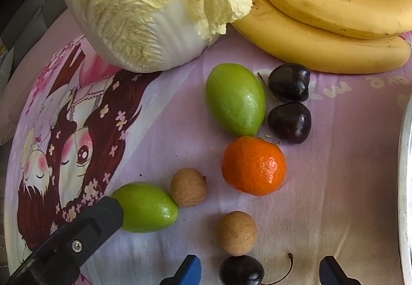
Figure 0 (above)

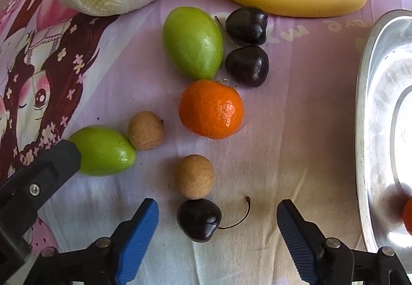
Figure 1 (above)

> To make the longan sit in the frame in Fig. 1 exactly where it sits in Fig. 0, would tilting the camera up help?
yes
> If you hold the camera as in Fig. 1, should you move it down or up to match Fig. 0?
up
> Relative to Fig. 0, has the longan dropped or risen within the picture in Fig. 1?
risen
